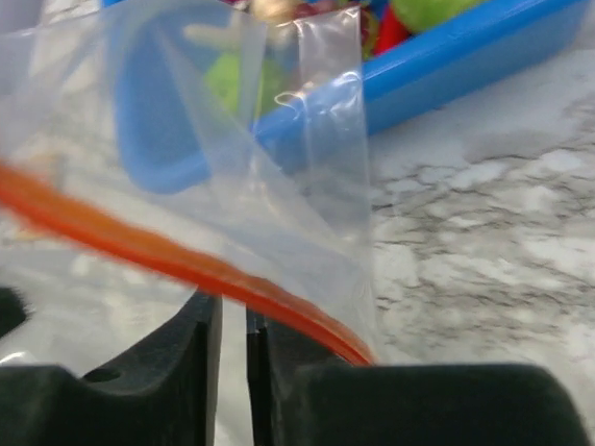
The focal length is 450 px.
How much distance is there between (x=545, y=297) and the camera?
28.5cm

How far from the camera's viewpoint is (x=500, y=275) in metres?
0.298

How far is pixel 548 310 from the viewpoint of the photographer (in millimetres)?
284

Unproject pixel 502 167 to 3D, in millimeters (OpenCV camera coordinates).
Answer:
(133, -36, 307)

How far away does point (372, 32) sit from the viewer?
32.9cm

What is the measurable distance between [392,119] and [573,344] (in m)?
0.177

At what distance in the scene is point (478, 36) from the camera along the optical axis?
0.201m

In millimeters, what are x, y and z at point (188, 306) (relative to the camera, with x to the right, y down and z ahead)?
(-28, 22, 114)

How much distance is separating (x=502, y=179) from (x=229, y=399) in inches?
10.55

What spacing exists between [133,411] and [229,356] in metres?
0.353

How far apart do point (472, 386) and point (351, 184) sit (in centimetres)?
31.5

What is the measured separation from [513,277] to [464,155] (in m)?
0.086

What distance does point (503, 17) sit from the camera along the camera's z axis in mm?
196

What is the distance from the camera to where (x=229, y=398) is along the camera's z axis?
37.3cm

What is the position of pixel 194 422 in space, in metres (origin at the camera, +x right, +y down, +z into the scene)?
(-0.019, 0.037, 0.081)

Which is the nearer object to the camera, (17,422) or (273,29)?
(17,422)

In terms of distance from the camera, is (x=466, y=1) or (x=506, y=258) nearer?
(x=466, y=1)

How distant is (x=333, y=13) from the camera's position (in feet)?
1.102

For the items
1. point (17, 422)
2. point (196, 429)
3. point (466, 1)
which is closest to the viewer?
point (17, 422)

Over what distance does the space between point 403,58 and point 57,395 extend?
0.691ft

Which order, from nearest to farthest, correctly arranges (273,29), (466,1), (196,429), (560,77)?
(196,429), (466,1), (560,77), (273,29)

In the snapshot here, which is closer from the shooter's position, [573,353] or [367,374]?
[367,374]

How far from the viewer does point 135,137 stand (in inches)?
11.23
